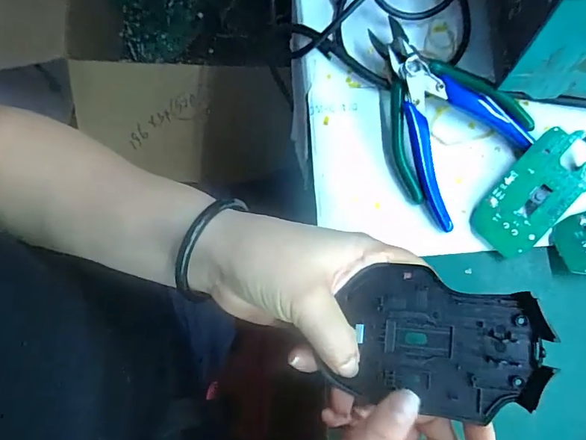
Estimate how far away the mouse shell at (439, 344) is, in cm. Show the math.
Endpoints: (336, 301), (555, 341)
Physical size ~ 11.4 cm
Size in pixels = sqrt((555 - 336)**2 + (341 - 301)**2) = 223 px
Focal length ~ 440 px
Depth = focal length * physical size / size in pixels = 440 * 11.4 / 223 = 22.5 cm
